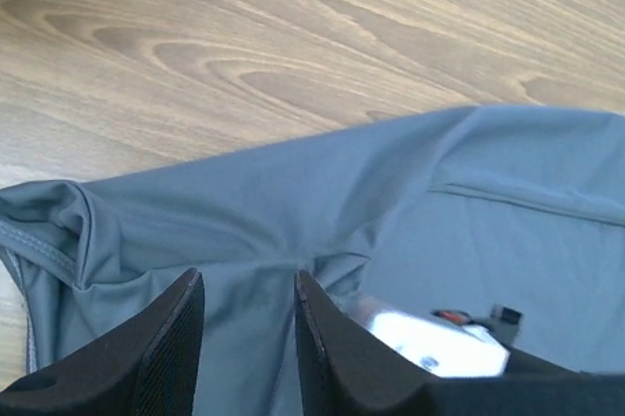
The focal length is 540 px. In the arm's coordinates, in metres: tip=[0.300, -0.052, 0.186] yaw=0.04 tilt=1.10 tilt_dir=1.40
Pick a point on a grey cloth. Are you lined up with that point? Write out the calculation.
Grey cloth: at (547, 213)
Going straight down, the gripper lands at: (145, 299)
Gap right in the image ≈ 0.316 m
Gap up in the image ≈ 0.070 m
Image right, in the arm's axes = (cos(yaw), sin(yaw)) = (cos(0.04), sin(0.04)) = (0.999, 0.040)
Image up, in the arm's axes = (-sin(yaw), cos(yaw)) = (-0.040, 0.999)
Move = gap right × image right + gap up × image up = 0.316 × (0.999, 0.040) + 0.070 × (-0.040, 0.999) = (0.313, 0.083) m
Target = tip + move = (0.300, -0.052) + (0.313, 0.083) = (0.613, 0.031) m
Length of the move = √(0.313² + 0.083²) = 0.324 m
Lined up (within 0.02 m)? 0.324 ≥ 0.02, so no
